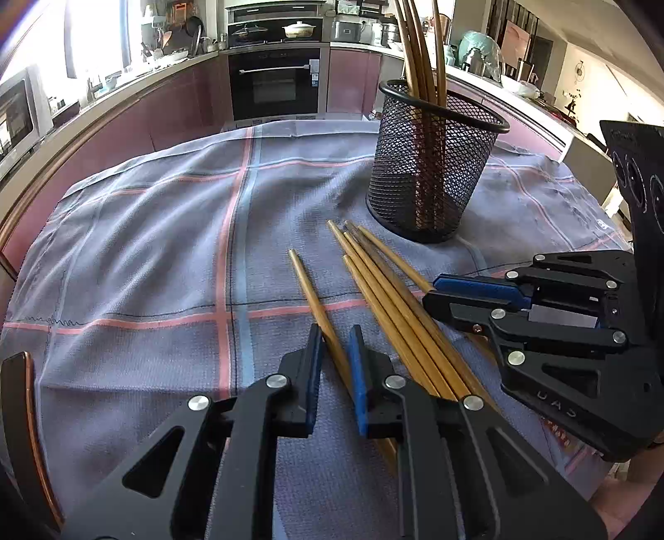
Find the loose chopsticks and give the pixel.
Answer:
(386, 290)

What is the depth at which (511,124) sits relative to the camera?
0.603 metres

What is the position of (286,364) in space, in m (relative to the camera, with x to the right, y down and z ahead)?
(-0.019, 0.038, 0.095)

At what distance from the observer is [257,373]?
0.112 metres

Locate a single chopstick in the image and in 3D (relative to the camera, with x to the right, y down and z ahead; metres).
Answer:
[309,290], at (-0.014, 0.013, 0.142)

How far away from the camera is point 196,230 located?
0.161 metres

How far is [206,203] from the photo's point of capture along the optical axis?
180 mm

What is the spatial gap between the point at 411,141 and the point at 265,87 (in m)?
2.239

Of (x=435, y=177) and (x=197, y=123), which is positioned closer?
(x=435, y=177)

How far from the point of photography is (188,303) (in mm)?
128

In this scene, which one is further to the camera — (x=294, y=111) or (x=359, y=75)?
(x=294, y=111)

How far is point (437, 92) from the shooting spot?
0.486 feet

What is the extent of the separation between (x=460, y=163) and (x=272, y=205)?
0.133 meters

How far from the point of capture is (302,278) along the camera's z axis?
14.6 cm

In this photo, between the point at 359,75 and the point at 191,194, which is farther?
the point at 359,75

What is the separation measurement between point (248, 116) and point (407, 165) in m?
2.315

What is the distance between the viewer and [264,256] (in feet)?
0.503

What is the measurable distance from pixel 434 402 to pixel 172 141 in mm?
1279

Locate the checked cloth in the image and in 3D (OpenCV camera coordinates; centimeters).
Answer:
(145, 249), at (-13.6, -1.3, 14.7)

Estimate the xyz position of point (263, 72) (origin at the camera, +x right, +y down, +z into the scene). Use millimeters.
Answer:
(-580, -1613, 1585)
